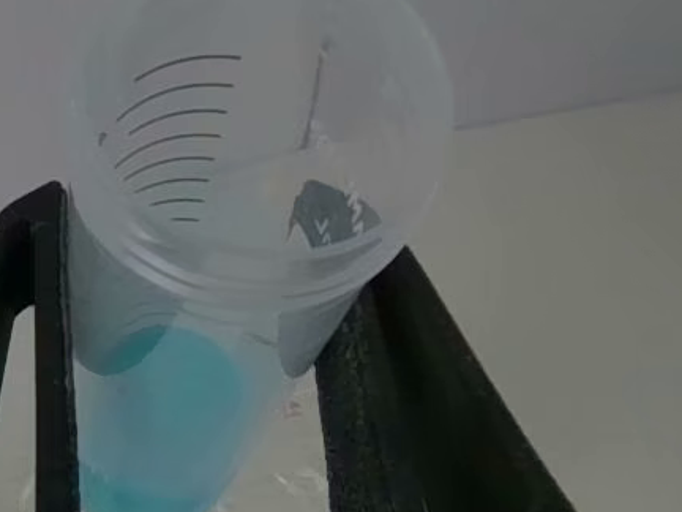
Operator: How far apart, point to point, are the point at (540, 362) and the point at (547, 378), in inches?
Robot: 0.3 inches.
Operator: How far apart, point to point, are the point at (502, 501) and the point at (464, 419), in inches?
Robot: 0.3 inches.
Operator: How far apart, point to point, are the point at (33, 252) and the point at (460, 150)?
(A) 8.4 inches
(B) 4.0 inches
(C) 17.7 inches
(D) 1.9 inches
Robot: (C) 17.7 inches
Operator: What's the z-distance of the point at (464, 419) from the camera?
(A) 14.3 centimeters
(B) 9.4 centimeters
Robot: (B) 9.4 centimeters
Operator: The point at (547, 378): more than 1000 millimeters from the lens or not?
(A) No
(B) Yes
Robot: (A) No
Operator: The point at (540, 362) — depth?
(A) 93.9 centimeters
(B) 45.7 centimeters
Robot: (B) 45.7 centimeters
